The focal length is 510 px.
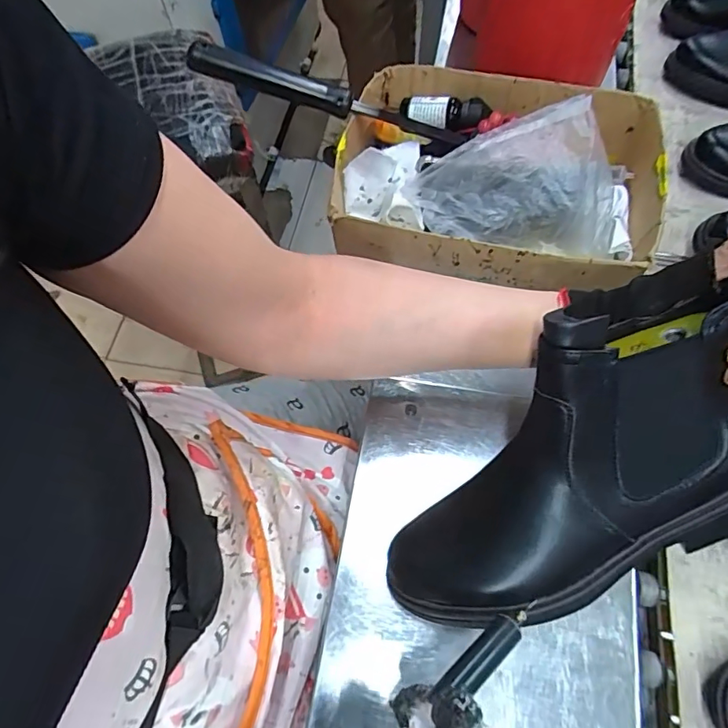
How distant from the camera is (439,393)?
47.0cm

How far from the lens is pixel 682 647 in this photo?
15.64 inches

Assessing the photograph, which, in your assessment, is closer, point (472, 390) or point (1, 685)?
point (1, 685)

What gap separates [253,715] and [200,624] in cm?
8.4

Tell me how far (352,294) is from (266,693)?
25.7 cm

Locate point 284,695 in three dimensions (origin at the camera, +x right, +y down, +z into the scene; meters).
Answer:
(-0.057, 0.239, 0.364)

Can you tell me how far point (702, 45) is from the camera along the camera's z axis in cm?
63.4

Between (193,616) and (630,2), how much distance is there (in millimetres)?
609

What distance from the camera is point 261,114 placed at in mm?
1324

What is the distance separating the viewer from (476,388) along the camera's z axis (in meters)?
0.470

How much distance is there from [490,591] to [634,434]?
0.444 feet

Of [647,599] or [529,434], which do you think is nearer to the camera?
[529,434]

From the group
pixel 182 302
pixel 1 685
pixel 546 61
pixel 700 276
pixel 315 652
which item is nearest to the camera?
pixel 1 685

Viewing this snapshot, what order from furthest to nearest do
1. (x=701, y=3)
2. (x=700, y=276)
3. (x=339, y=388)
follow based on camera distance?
(x=701, y=3)
(x=339, y=388)
(x=700, y=276)

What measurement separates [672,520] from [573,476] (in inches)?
2.79

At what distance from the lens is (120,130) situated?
0.186 metres

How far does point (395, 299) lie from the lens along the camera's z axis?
32.7cm

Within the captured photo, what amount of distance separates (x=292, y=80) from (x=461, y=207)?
0.642 ft

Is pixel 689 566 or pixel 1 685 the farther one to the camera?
pixel 689 566

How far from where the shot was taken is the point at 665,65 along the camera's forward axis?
0.661 metres

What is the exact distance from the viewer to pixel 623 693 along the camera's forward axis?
0.359 metres

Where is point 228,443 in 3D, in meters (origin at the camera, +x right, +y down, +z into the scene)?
(-0.099, 0.058, 0.367)

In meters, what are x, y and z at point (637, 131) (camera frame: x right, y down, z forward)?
(0.265, -0.225, 0.490)
